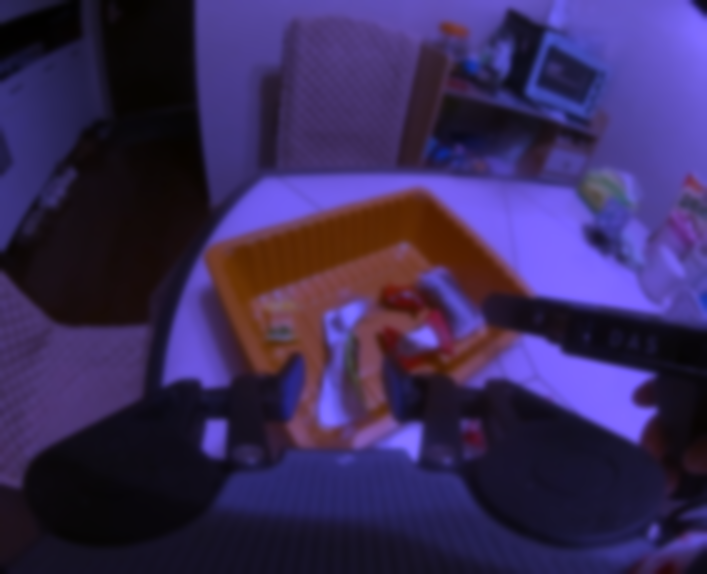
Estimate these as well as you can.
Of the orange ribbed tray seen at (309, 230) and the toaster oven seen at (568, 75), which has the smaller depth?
The orange ribbed tray.
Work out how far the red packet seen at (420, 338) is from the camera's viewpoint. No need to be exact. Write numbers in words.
Twenty-nine centimetres.
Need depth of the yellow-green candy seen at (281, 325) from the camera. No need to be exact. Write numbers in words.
Thirty centimetres.
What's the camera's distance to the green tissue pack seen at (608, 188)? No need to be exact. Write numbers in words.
Fifty-five centimetres.
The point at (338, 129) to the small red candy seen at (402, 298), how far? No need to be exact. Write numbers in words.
Eighty-seven centimetres.
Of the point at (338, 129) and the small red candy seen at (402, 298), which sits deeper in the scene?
The point at (338, 129).
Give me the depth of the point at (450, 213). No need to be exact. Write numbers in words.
Thirty-seven centimetres.
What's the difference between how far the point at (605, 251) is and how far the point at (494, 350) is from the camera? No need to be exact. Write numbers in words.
Twenty-five centimetres.
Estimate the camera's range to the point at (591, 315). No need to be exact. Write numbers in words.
Eleven centimetres.
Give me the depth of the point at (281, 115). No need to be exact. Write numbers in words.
Ninety-four centimetres.
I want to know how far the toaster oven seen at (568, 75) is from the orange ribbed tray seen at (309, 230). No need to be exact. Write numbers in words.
One hundred thirty-six centimetres.
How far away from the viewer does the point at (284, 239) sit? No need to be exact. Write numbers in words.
Thirty-two centimetres.
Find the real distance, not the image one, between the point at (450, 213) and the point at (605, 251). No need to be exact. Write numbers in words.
Forty-two centimetres.
